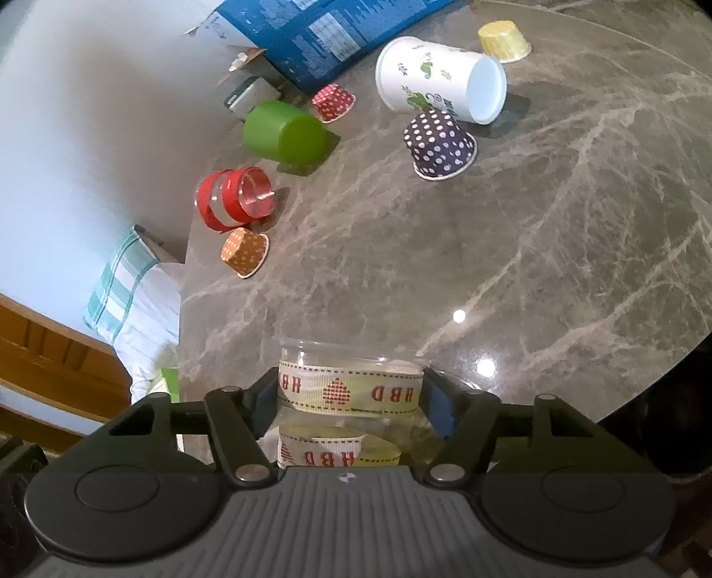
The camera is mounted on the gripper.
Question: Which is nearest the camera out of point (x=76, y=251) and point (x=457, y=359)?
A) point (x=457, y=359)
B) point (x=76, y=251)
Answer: A) point (x=457, y=359)

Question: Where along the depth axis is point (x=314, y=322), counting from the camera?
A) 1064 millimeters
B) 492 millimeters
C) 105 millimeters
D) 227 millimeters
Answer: D) 227 millimeters

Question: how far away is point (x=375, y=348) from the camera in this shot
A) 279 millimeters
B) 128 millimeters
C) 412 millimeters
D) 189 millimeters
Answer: D) 189 millimeters

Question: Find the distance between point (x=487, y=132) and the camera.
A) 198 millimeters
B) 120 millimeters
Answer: A) 198 millimeters

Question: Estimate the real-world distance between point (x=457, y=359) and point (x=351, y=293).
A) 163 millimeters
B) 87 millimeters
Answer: B) 87 millimeters

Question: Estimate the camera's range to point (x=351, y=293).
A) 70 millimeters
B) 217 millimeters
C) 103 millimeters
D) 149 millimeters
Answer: B) 217 millimeters

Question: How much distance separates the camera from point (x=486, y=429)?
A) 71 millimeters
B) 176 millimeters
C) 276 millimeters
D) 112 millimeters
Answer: A) 71 millimeters

